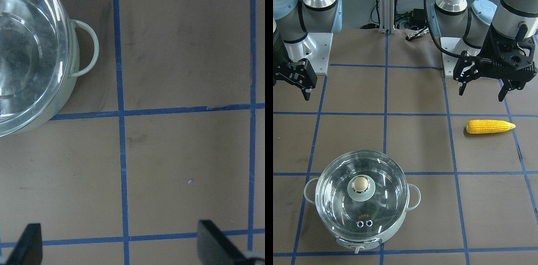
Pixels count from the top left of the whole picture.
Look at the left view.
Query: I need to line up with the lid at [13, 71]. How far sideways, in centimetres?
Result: 13.8cm to the left
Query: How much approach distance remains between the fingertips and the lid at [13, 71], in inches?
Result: Around 9.2in
